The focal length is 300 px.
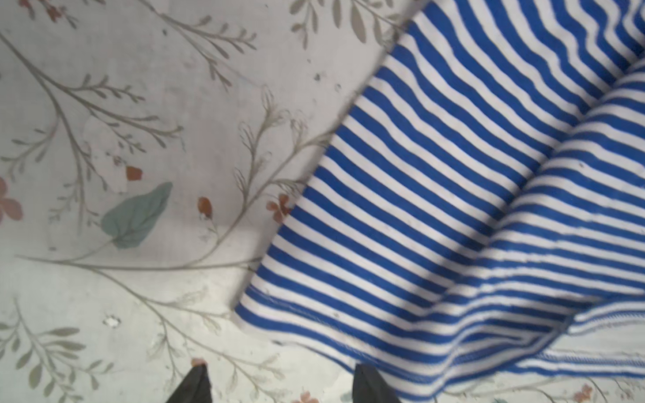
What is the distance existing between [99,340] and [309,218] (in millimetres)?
104

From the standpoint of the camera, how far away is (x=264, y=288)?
0.428 ft

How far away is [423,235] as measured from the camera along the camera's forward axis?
0.16 m

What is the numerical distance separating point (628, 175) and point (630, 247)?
54 millimetres

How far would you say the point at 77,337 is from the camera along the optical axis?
0.11 meters

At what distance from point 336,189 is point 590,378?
243 millimetres

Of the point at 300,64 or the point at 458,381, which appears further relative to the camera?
the point at 458,381

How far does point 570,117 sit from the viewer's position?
17.3cm

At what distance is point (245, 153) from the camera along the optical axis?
0.400ft

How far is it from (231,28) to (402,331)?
0.513ft

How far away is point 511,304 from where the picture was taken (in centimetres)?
18.8

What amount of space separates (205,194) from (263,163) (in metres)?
0.03

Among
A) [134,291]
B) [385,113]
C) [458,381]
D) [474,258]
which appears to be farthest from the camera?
[458,381]

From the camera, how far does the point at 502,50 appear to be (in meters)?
0.15

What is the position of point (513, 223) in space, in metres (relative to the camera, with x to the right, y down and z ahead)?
(0.095, 0.011, 0.163)

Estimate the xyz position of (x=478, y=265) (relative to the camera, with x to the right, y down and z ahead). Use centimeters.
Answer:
(7.8, 3.1, 16.0)

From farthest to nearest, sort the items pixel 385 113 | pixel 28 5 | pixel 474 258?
pixel 474 258, pixel 385 113, pixel 28 5

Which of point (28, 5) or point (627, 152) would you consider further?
point (627, 152)

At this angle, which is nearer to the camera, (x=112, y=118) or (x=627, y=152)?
(x=112, y=118)

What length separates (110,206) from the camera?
0.11 m

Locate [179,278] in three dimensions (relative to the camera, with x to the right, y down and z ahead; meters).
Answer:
(-0.063, 0.031, 0.122)

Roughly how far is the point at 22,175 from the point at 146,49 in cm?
6.2

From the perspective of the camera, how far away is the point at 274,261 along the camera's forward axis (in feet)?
0.43
